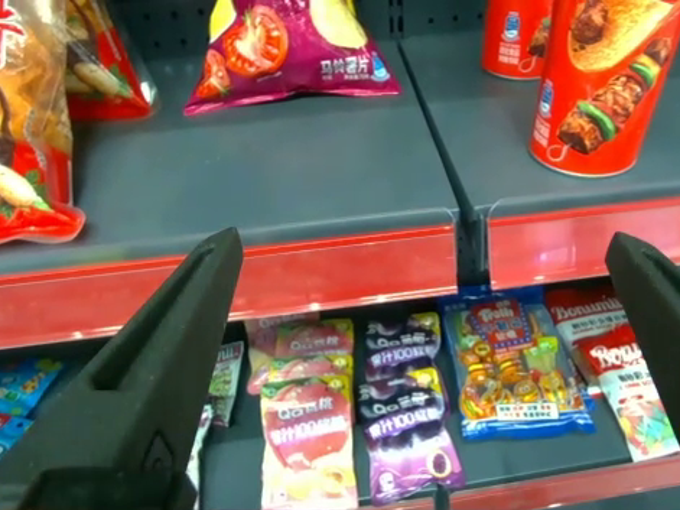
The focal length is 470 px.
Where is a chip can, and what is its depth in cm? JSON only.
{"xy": [615, 36], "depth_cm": 23.2}
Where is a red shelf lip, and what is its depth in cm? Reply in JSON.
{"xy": [67, 304], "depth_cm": 25.0}
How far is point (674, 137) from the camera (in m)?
0.297
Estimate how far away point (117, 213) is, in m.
0.274
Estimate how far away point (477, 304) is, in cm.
69.8
